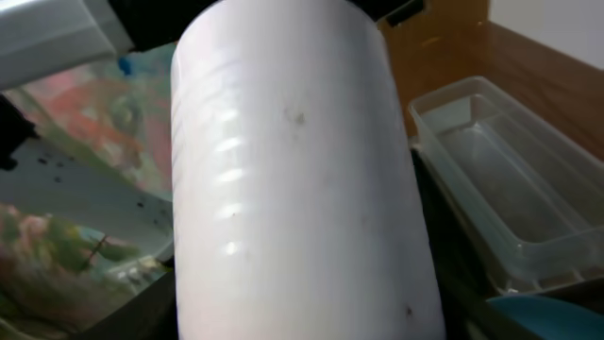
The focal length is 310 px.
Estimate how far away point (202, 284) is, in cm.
6.9
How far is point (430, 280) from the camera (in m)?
0.075
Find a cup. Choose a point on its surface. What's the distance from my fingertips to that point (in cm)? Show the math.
Where the fingertips would meet: pixel (298, 280), depth ≈ 9.5 cm
Cup: pixel (293, 190), depth ≈ 6.6 cm
Ahead = object depth - fingertip depth = 6.6 - 9.5 = -2.9 cm
Right of the fingertips ≈ -0.1 cm
Down from the fingertips ≈ -3.0 cm
Straight-line distance = √(ahead² + right² + down²) = √((-2.9)² + (-0.1)² + (-3.0)²) = 4.2 cm
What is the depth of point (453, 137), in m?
0.576
